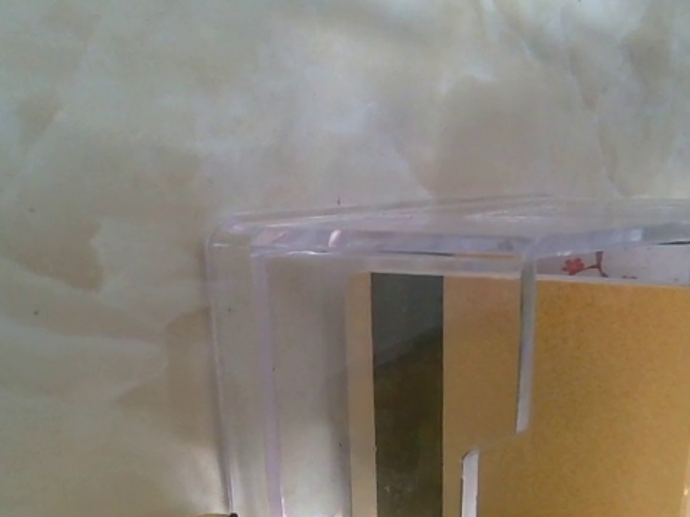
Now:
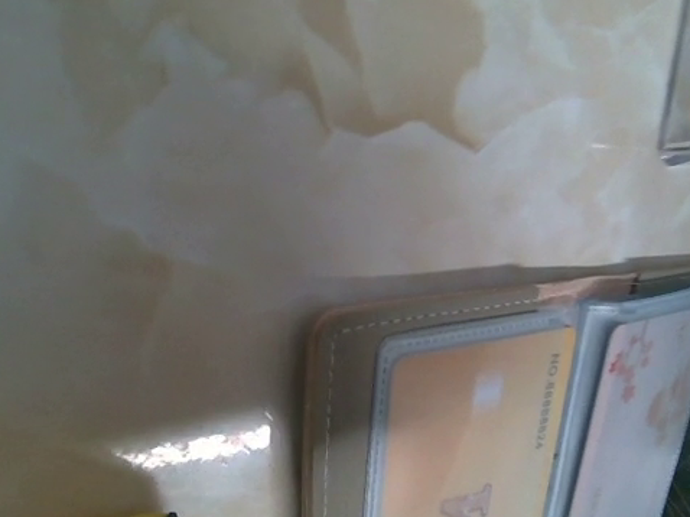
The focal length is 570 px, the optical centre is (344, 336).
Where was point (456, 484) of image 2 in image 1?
out of view
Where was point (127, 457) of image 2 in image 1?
moved
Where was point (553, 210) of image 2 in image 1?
out of view
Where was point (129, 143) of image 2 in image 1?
out of view
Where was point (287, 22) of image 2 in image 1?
out of view
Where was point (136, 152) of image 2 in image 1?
out of view
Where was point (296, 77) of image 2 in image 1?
out of view
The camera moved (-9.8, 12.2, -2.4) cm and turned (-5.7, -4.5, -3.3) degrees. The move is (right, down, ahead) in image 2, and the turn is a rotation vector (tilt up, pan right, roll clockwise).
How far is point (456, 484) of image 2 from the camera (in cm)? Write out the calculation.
Same point in image 1: out of view, so can't triangulate
Depth ~ 12.6 cm
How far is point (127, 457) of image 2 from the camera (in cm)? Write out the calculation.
Same point in image 1: it moved, so can't triangulate
Depth ~ 9.0 cm
